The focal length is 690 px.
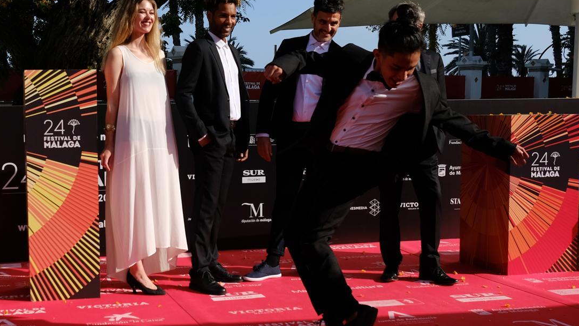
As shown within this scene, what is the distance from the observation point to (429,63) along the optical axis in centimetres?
460

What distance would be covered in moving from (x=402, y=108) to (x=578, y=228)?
2.72 m

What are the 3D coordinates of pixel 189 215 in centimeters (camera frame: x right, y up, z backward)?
(-86, -45, -597)

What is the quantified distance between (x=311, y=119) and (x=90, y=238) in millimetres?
1774

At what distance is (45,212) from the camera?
4241 mm

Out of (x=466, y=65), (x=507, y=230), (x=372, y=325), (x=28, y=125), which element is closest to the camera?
(x=372, y=325)

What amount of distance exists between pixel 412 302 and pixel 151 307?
1.59 m

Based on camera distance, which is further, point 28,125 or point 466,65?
point 466,65

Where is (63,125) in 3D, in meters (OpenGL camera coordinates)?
(-1.38, 0.23, -4.24)

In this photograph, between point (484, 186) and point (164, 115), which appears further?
point (484, 186)

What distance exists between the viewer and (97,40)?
940 centimetres

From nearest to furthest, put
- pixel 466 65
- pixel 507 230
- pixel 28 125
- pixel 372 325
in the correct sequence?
pixel 372 325
pixel 28 125
pixel 507 230
pixel 466 65

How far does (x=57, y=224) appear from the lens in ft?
14.0

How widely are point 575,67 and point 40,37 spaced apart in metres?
7.32

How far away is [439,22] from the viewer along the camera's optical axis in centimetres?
1022

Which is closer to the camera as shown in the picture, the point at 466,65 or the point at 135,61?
the point at 135,61

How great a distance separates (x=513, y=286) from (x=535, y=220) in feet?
2.06

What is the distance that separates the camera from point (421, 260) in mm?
4905

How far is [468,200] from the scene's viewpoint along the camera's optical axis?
5354 mm

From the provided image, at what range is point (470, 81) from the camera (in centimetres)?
2307

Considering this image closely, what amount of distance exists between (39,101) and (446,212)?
384 cm

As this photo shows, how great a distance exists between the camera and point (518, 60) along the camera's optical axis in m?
50.7

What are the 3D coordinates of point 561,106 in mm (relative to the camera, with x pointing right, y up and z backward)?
(2696, 559, -6835)
